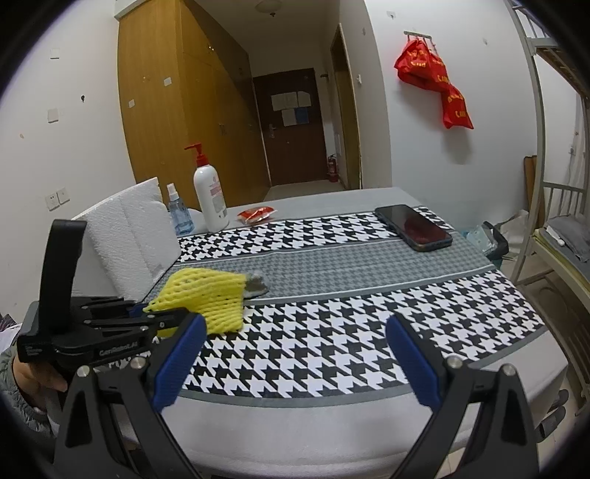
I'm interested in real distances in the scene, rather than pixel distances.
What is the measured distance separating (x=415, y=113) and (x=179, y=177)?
1.532 m

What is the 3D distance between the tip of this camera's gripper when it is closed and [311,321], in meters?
0.089

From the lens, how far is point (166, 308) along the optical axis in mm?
185

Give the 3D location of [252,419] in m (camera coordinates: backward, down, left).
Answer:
(-0.129, 0.123, 0.031)

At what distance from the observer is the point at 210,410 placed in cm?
13.6

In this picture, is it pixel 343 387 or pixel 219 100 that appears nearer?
pixel 343 387

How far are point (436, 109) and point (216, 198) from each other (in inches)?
51.55

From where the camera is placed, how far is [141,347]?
119mm

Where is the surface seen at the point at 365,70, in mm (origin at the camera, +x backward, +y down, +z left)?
(-1095, -1205, -470)

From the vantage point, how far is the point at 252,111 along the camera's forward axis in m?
2.806

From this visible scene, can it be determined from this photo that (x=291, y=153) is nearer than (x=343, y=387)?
No

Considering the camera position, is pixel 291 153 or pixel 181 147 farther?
pixel 291 153

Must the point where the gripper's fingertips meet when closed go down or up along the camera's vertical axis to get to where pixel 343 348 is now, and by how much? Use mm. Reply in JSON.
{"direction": "down", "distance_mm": 47}

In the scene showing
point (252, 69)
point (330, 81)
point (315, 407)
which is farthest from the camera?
point (252, 69)

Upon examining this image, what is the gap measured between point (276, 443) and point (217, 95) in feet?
7.375

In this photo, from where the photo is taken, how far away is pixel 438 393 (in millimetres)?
54

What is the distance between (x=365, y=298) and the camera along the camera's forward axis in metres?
0.225

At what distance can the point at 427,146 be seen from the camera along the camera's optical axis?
1052mm

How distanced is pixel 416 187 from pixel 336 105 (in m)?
1.929

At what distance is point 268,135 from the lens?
331.0 centimetres

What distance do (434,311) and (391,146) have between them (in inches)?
46.24

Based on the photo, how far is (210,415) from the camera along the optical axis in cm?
13.2

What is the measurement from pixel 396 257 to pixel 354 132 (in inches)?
97.28

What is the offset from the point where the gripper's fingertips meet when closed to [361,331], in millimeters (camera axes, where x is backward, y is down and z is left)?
(-60, 36, -58)

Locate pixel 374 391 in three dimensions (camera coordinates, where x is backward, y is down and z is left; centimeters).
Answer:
(-13.6, 10.3, -5.8)

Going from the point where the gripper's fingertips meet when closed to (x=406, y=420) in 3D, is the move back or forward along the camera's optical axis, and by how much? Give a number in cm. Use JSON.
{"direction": "back", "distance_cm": 2.1}

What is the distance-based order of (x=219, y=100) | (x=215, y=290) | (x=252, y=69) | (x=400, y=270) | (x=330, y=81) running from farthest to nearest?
(x=252, y=69) → (x=330, y=81) → (x=219, y=100) → (x=400, y=270) → (x=215, y=290)
